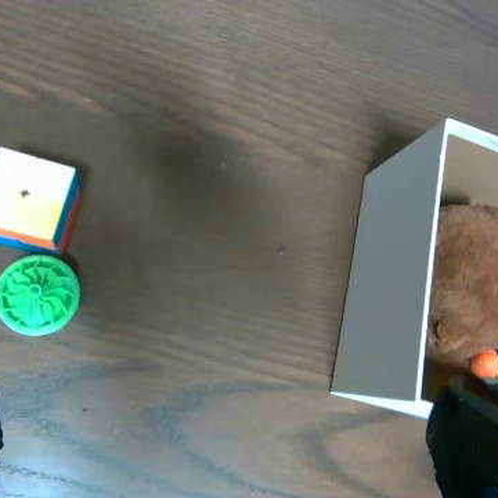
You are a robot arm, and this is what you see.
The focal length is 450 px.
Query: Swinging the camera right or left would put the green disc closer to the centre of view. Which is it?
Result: Left
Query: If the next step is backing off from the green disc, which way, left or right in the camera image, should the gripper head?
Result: Right
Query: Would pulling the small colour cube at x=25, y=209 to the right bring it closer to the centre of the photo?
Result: Yes
